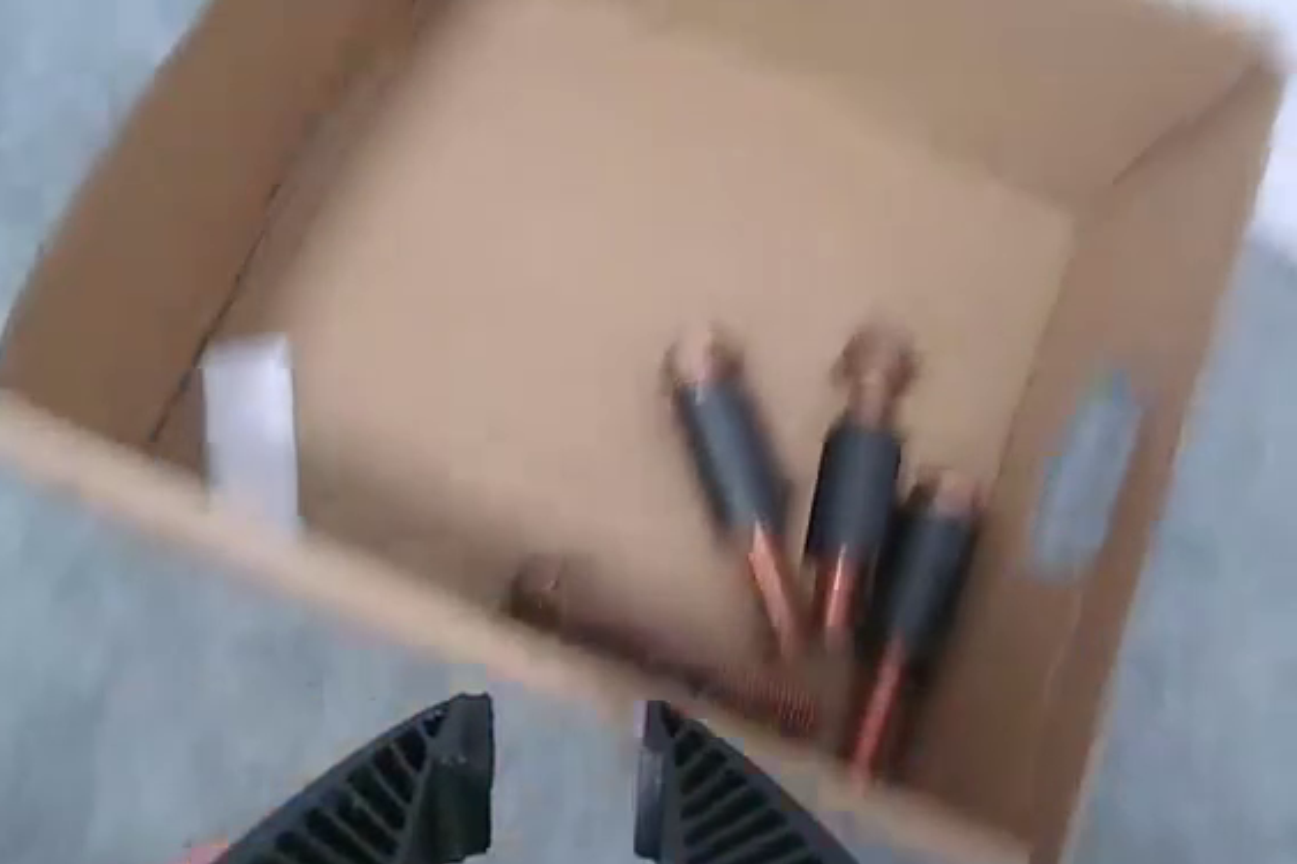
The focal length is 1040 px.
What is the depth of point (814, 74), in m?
0.265
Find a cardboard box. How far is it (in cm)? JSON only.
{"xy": [480, 201], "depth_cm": 25.2}
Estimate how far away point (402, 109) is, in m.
0.252
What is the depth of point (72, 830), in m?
0.211
